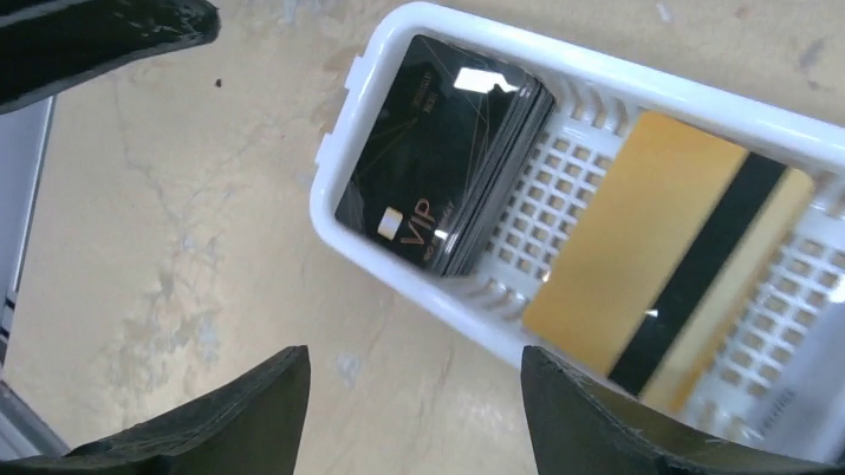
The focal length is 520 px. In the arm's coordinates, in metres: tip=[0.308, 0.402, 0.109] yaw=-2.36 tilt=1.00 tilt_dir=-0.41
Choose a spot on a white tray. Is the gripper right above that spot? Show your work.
White tray: pixel (606, 88)
Spot straight below the gripper: (478, 352)
Error right in the picture ≈ 0.048 m
Error up in the picture ≈ 0.089 m
Picture right, in the arm's axes = (cos(yaw), sin(yaw)) = (cos(-2.36), sin(-2.36)) = (-0.710, -0.704)
Picture up, in the arm's axes = (-sin(yaw), cos(yaw)) = (0.704, -0.710)
Move = error right * picture right + error up * picture up = 0.048 * (-0.710, -0.704) + 0.089 * (0.704, -0.710) = (0.029, -0.097) m
New position = tip + move = (0.308, 0.402) + (0.029, -0.097) = (0.337, 0.305) m
Length of the move = sqrt(0.029^2 + (-0.097)^2) = 0.101 m
Lined up (within 0.02 m)? 0.101 >= 0.02, so no
